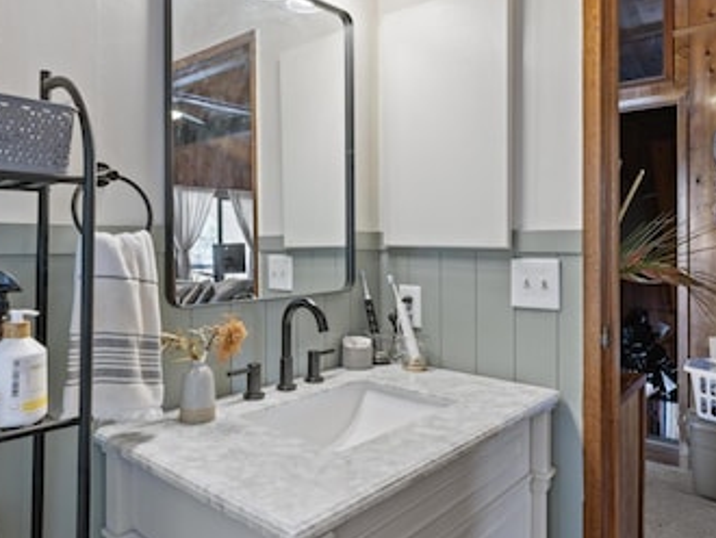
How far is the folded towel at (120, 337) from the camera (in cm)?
98.7
